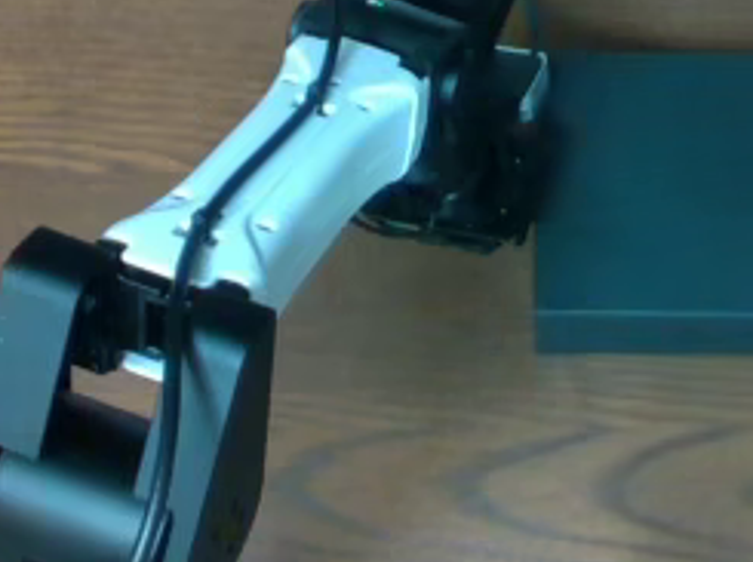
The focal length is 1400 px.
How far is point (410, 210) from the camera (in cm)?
81.6
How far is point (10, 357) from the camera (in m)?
0.481
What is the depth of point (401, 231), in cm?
83.1
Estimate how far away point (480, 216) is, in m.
0.805
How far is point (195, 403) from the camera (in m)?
0.472
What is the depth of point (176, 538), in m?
0.483
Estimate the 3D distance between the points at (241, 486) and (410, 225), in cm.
32.2
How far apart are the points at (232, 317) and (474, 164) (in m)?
0.304
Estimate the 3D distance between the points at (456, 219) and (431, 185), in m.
0.048
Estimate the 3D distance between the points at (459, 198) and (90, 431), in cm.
31.0
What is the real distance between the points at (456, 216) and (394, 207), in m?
0.044
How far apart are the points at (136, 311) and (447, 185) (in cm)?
27.9
